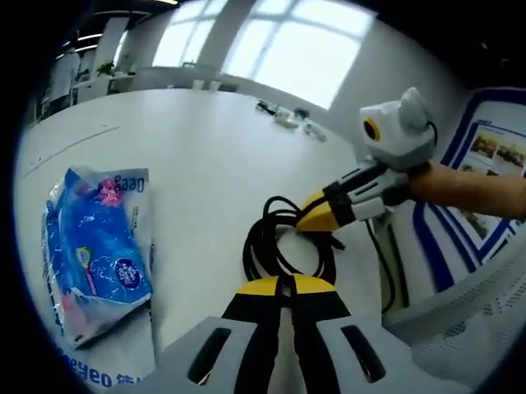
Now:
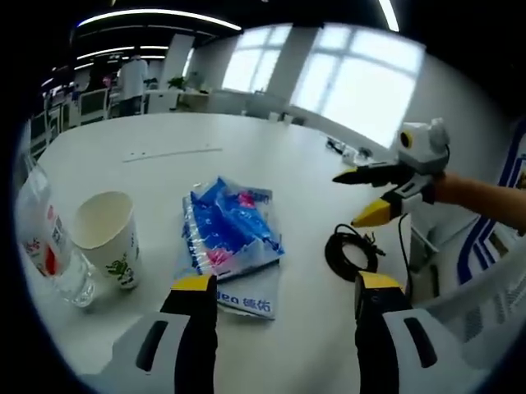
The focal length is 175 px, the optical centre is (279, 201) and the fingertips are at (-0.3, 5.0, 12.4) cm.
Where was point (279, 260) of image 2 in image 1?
[149, 302]
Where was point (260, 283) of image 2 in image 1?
[133, 342]
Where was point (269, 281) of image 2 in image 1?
[144, 338]
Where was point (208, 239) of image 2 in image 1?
[59, 276]
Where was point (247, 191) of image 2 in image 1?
[114, 178]
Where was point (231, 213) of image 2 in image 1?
[79, 226]
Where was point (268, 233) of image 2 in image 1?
[129, 251]
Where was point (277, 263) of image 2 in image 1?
[147, 307]
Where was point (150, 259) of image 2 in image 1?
out of view
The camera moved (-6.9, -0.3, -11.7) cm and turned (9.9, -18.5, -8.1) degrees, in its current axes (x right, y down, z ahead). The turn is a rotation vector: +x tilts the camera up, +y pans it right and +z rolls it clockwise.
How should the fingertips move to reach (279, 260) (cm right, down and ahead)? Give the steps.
In image 1: (149, 302)
Lens distortion: too large to triangulate
Depth by eye ~ 20.8 cm
Right of the camera ~ -0.1 cm
Down from the camera ~ 7.3 cm
From the fingertips = (right, down, depth) - fingertips = (-0.1, 7.3, 20.8) - (-0.3, 5.0, 12.4) = (0.2, 2.3, 8.4) cm
Between the fingers? no
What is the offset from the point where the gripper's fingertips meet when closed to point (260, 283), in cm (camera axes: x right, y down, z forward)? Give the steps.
In image 1: (133, 342)
Lens distortion: too large to triangulate
Depth by eye ~ 17.9 cm
Right of the camera ~ -2.1 cm
Down from the camera ~ 9.2 cm
From the fingertips = (right, down, depth) - fingertips = (-2.1, 9.2, 17.9) - (-0.3, 5.0, 12.4) = (-1.8, 4.2, 5.5) cm
Between the fingers? no
